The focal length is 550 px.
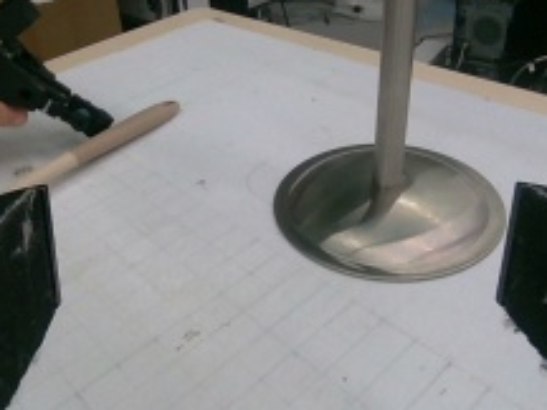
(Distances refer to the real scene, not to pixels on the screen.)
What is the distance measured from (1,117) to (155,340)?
232 millimetres

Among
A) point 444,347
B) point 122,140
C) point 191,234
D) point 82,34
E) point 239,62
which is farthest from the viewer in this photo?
point 82,34

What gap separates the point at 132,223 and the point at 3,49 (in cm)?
17.3

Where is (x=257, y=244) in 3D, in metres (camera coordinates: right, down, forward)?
(-0.011, 0.025, 0.352)

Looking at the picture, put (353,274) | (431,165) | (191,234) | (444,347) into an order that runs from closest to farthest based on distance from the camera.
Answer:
1. (444,347)
2. (353,274)
3. (191,234)
4. (431,165)

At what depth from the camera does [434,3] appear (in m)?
2.720

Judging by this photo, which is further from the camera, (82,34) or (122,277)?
(82,34)

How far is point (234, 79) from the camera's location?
0.557 m

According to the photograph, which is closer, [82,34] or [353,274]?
[353,274]

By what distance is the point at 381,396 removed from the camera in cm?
26.3

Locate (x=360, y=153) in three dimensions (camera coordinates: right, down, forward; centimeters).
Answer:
(6.5, -3.9, 42.2)

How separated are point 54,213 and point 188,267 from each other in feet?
0.406

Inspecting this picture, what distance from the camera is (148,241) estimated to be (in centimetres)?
35.8

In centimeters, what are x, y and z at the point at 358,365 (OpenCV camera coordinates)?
(4.1, 7.9, 27.7)

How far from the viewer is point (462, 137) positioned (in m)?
0.441

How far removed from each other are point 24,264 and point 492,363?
0.250 metres

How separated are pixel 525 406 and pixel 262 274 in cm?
14.7

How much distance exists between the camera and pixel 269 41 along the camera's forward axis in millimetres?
637

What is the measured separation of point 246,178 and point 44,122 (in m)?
0.229

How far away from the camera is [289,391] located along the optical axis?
26.6 cm

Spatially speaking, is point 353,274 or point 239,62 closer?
point 353,274

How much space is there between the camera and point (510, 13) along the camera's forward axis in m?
1.561

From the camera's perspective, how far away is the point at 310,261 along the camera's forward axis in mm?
337
